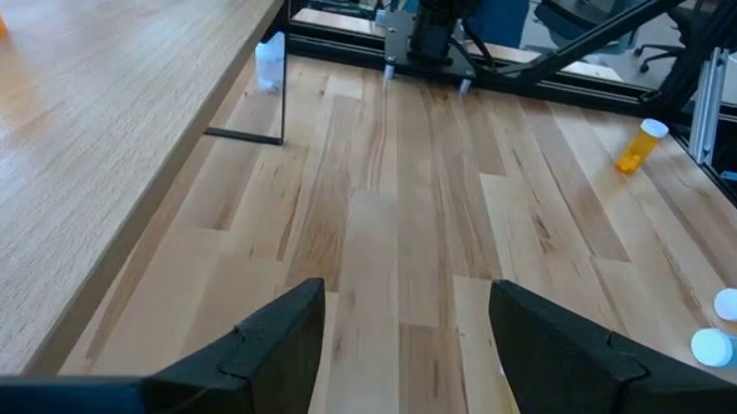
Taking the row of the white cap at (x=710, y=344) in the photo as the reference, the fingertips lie above it.
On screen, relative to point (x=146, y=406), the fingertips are higher.
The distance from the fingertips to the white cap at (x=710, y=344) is 0.31 meters.
